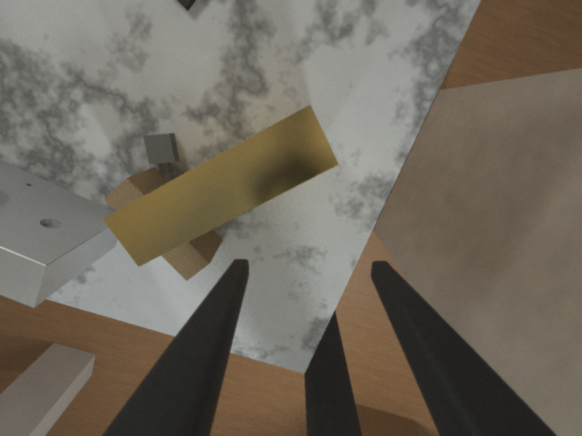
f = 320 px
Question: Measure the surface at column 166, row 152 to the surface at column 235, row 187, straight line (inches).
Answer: 6

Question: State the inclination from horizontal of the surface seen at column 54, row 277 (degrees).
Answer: 90

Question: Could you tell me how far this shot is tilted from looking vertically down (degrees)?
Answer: 18

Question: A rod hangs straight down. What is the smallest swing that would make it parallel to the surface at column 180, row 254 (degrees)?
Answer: 90

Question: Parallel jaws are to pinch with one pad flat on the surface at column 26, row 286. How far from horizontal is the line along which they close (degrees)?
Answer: 90

